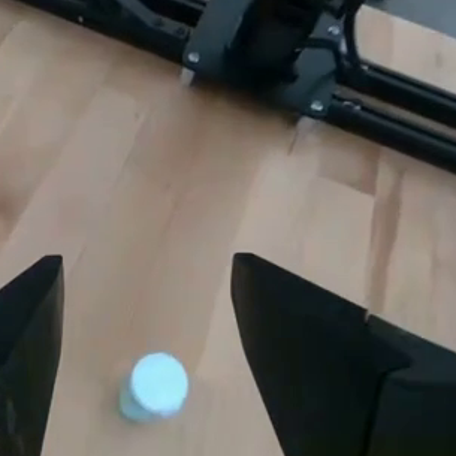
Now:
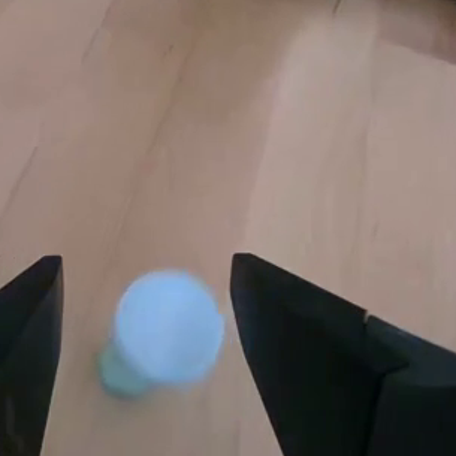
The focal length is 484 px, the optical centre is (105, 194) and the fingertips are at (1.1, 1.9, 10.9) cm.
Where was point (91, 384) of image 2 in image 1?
[113, 415]
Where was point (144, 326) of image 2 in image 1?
[146, 383]
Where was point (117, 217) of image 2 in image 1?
[131, 308]
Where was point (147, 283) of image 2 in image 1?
[148, 363]
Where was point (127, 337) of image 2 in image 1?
[137, 388]
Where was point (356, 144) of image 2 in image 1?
[295, 255]
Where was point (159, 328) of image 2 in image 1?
[154, 387]
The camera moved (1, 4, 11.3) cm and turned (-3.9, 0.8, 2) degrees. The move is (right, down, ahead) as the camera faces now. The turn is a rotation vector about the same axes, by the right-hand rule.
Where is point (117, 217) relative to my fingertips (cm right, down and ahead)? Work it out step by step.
Same point in image 1: (131, 308)
Lens distortion: small
With the camera's turn undone = (131, 308) rotated by (3.9, -0.8, -2) degrees = (127, 273)
Parallax in y = 273 − 217 = 56 px
Pixels from centre = 273 − 194 = 79 px
Depth = (focal length × move down − pixels from centre × move ahead) / parallax = (484 × 4 − 79 × 11.3) / 56 = (1936 − 892.7) / 56 = 1043.3 / 56 = 18.6 cm
Right of the camera = (x − centre x) × depth / focal length = (117 − 105) × 18.6 / 484 = 0.5 cm
Down from the camera = (y − centre y) × depth / focal length = (217 − 194) × 18.6 / 484 = 0.9 cm
Offset = (right, down, depth) − fingertips = (0.5, 0.9, 18.6) − (1.1, 1.9, 10.9) = (-0.6, -1.0, 7.7) cm
Between the fingers? no
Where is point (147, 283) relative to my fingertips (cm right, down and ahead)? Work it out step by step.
Same point in image 1: (148, 363)
Lens distortion: small
With the camera's turn undone = (148, 363) rotated by (3.9, -0.8, -2) degrees = (146, 325)
Parallax in y = 325 − 283 = 42 px
Pixels from centre = 325 − 194 = 131 px
Depth = (focal length × move down − pixels from centre × move ahead) / parallax = (484 × 4 − 131 × 11.3) / 42 = (1936 − 1480.3) / 42 = 455.7 / 42 = 10.8 cm
Right of the camera = (x − centre x) × depth / focal length = (147 − 105) × 10.8 / 484 = 0.9 cm
Down from the camera = (y − centre y) × depth / focal length = (283 − 194) × 10.8 / 484 = 2.0 cm
Offset = (right, down, depth) − fingertips = (0.9, 2.0, 10.8) − (1.1, 1.9, 10.9) = (-0.2, 0.1, -0.1) cm
Between the fingers? yes
